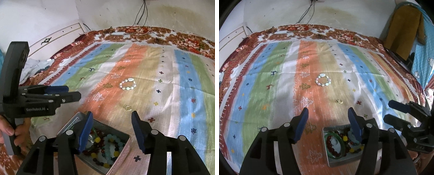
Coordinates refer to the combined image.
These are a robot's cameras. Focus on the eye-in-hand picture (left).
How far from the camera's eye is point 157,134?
0.068 metres

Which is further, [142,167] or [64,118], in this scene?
[64,118]

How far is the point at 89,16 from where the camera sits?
1054 mm

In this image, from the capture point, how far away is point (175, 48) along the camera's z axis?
53.8 centimetres

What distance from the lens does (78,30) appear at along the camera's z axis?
1.135 metres

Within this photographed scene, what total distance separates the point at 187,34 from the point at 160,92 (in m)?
0.860

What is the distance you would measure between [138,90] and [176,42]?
660 millimetres

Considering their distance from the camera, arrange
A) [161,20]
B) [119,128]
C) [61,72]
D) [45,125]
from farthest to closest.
1. [161,20]
2. [61,72]
3. [45,125]
4. [119,128]

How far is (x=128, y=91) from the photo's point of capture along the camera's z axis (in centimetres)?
33.7

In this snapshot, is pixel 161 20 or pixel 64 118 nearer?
pixel 64 118

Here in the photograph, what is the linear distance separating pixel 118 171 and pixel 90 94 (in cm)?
27.1

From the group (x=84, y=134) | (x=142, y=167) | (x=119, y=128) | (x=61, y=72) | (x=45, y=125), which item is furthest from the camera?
(x=61, y=72)

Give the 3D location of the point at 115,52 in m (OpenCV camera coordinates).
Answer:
(0.053, -0.231, 0.607)

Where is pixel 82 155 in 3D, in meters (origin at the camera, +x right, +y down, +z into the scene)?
(-0.064, 0.168, 0.194)

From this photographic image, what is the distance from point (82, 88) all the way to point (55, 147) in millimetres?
337

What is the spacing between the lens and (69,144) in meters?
0.065

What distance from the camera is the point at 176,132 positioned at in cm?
18.4

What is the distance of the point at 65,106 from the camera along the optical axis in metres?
0.329

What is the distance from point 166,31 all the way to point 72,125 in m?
1.025

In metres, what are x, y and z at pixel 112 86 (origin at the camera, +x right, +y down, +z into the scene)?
(0.020, -0.002, 0.371)

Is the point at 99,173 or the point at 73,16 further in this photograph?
the point at 73,16

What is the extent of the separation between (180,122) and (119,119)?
0.180 meters

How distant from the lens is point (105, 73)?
448mm
